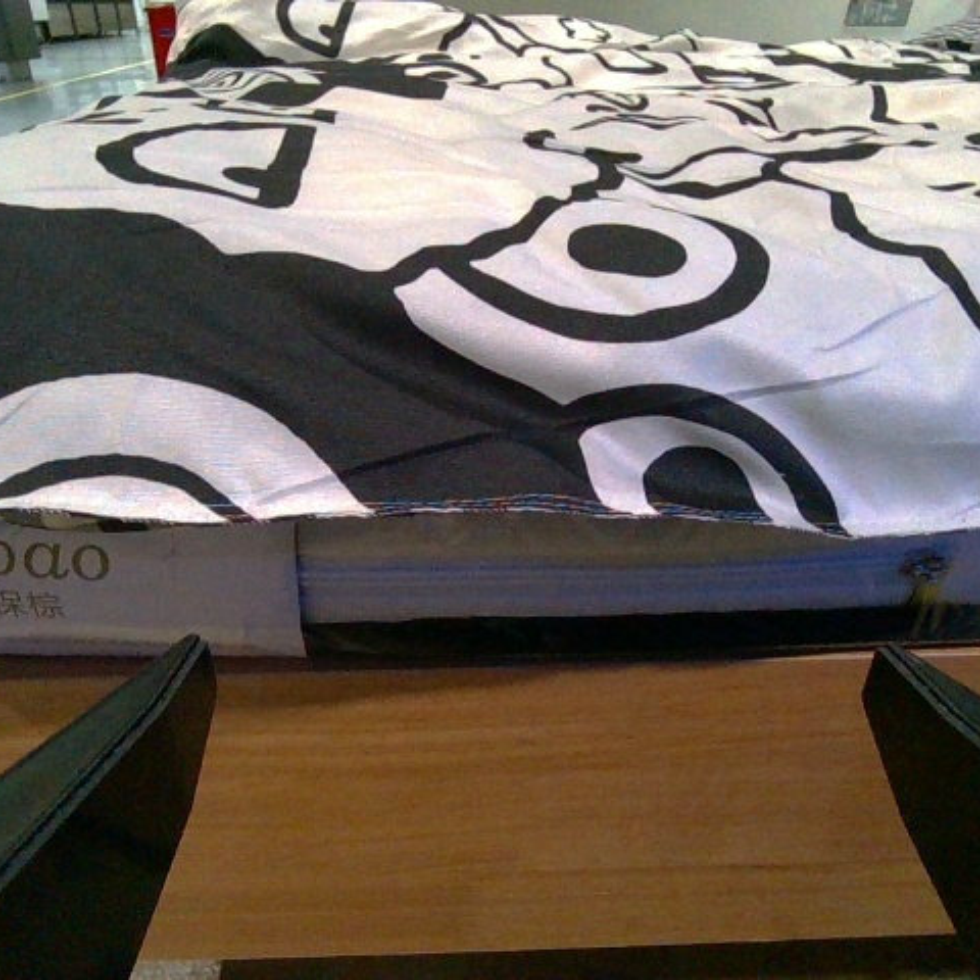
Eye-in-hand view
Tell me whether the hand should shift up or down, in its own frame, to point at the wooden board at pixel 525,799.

Down

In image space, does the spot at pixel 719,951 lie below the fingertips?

Yes

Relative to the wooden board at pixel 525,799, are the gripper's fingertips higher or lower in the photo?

Higher

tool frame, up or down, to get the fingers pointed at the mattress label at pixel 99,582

Down

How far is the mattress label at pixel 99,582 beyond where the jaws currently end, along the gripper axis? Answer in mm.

117 millimeters

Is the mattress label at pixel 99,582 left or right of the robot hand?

Left

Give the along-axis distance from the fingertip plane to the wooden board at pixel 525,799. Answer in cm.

11.4 centimeters

